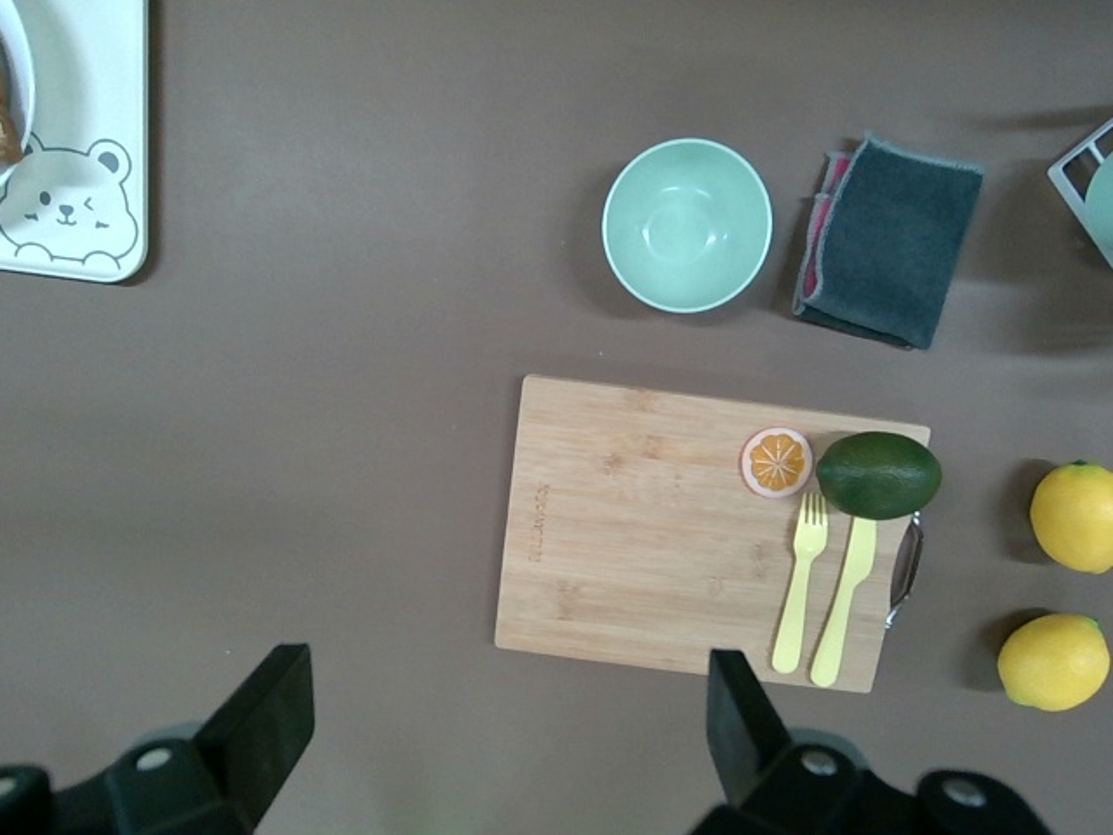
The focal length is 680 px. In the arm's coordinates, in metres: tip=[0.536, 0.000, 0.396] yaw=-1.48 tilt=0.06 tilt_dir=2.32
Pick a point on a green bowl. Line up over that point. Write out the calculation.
Green bowl: pixel (686, 213)
Going straight down, the gripper lands at: (564, 422)
Gap right in the image ≈ 0.094 m
Gap up in the image ≈ 0.161 m
Image right, in the arm's axes = (cos(yaw), sin(yaw)) = (cos(-1.48), sin(-1.48)) = (0.091, -0.996)
Image up, in the arm's axes = (-sin(yaw), cos(yaw)) = (0.996, 0.091)
Move = gap right × image right + gap up × image up = 0.094 × (0.091, -0.996) + 0.161 × (0.996, 0.091) = (0.169, -0.079) m
New position = tip + move = (0.536, 0.000) + (0.169, -0.079) = (0.705, -0.079) m
Length of the move = √(0.169² + (-0.079)²) = 0.187 m
Lined up to begin with (within 0.02 m)? 0.187 ≥ 0.02, so no
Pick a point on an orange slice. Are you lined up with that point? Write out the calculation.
Orange slice: pixel (774, 461)
Going straight down, the gripper lands at: (564, 422)
Gap right in the image ≈ 0.168 m
Gap up in the image ≈ -0.032 m
Image right, in the arm's axes = (cos(yaw), sin(yaw)) = (cos(-1.48), sin(-1.48)) = (0.091, -0.996)
Image up, in the arm's axes = (-sin(yaw), cos(yaw)) = (0.996, 0.091)
Move = gap right × image right + gap up × image up = 0.168 × (0.091, -0.996) + (-0.032) × (0.996, 0.091) = (-0.017, -0.170) m
New position = tip + move = (0.536, 0.000) + (-0.017, -0.170) = (0.519, -0.170) m
Length of the move = √((-0.017)² + (-0.170)²) = 0.171 m
Lined up (within 0.02 m)? 0.171 ≥ 0.02, so no
